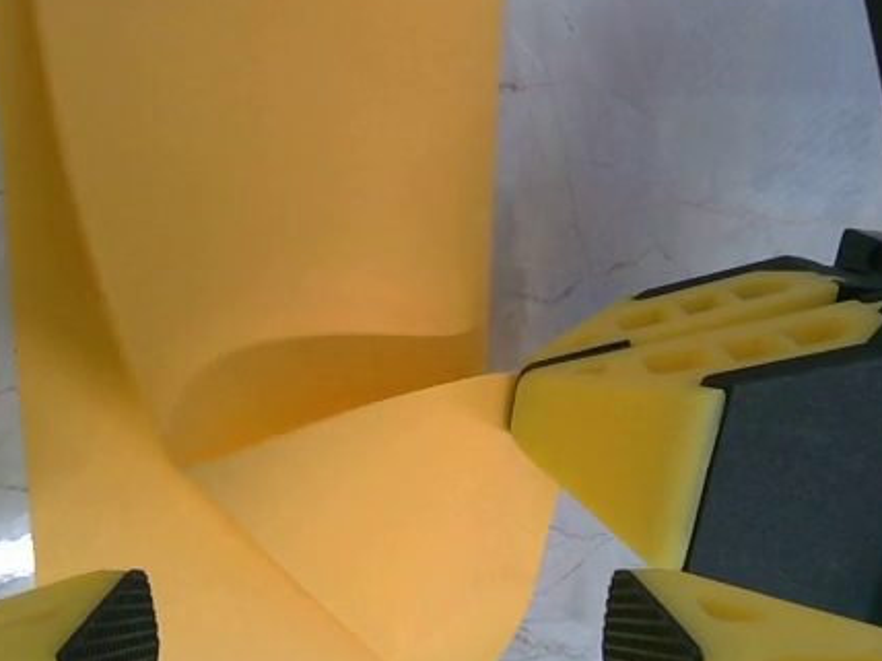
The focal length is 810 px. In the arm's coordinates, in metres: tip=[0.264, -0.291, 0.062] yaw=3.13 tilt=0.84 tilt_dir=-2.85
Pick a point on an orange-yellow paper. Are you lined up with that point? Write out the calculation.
Orange-yellow paper: at (248, 3)
Spot straight below the gripper: (162, 494)
Error right in the image ~ 0.018 m
Error up in the image ~ 0.071 m
Image right, in the arm's axes = (cos(yaw), sin(yaw)) = (cos(3.13), sin(3.13)) = (-1.000, 0.012)
Image up, in the arm's axes = (-sin(yaw), cos(yaw)) = (-0.012, -1.000)
Move = error right * image right + error up * image up = 0.018 * (-1.000, 0.012) + 0.071 * (-0.012, -1.000) = (-0.019, -0.071) m
Target = tip + move = (0.264, -0.291) + (-0.019, -0.071) = (0.245, -0.362) m
Distance to move = sqrt((-0.019)**2 + (-0.071)**2) = 0.073 m
Lined up (within 0.02 m)? 0.073 >= 0.02, so no
